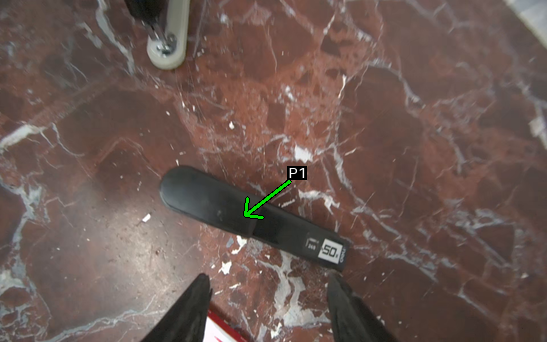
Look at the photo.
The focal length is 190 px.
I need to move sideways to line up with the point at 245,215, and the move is 0.5 in left.
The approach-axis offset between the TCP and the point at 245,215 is 1.5 in.
